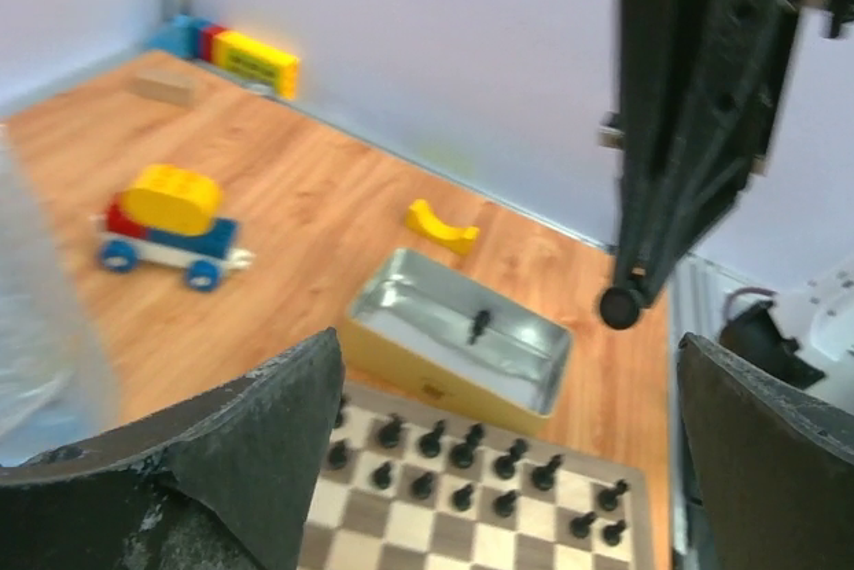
Could you estimate how far the block at (172, 201) is from the camera (cm)? Round it. Reply in plain English.
Answer: The scene depth at the block at (172, 201) is 45 cm.
which closer to fingertip, the board at (394, 547) or the black pawn at (608, 496)
Reply in plain English.
Answer: If you compare the board at (394, 547) and the black pawn at (608, 496), the one nearest the gripper jaws is the board.
The block at (172, 201): left or right of the hand? Reply in plain English.
Answer: From the hand's current position, the block at (172, 201) is to the left.
